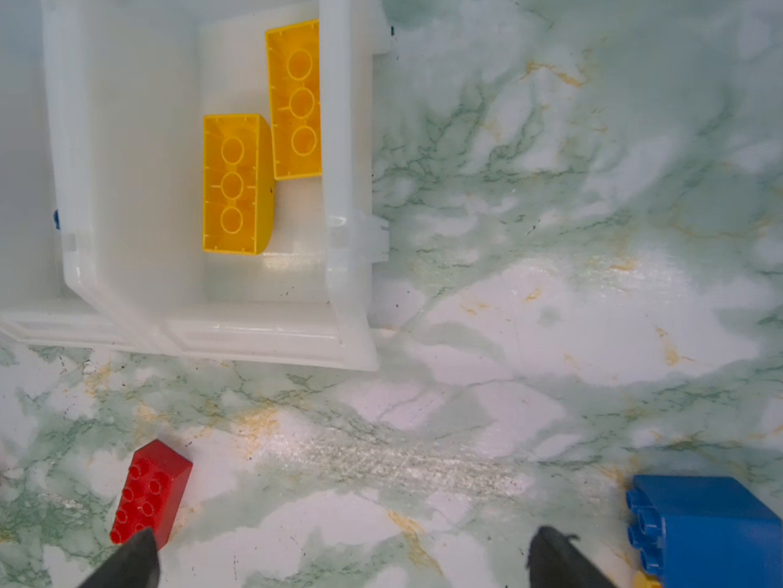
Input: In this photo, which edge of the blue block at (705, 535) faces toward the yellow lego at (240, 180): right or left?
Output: left
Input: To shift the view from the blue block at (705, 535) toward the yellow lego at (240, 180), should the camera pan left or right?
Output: left
